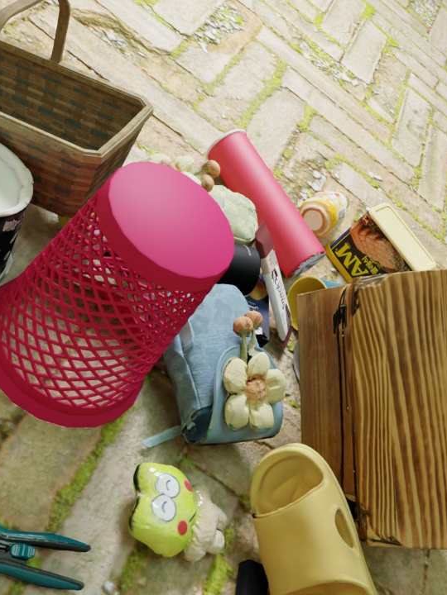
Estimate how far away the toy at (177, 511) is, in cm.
73.6
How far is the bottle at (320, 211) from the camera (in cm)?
118.9
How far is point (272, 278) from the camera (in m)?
0.969
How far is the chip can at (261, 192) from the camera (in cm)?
109.3
